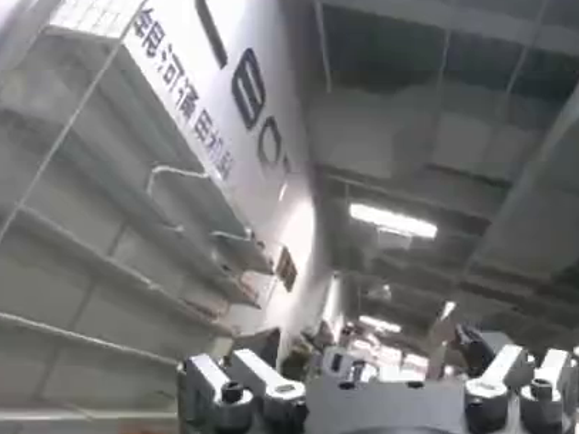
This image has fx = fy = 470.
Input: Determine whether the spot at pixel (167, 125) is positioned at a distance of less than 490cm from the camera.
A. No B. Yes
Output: B. Yes
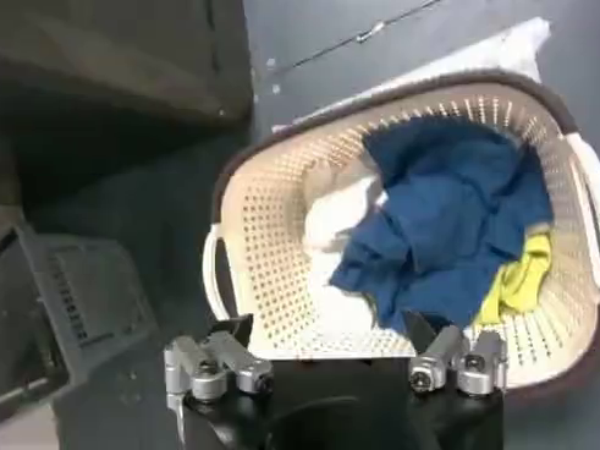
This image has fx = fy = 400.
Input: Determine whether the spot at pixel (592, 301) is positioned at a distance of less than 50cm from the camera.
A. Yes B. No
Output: A. Yes
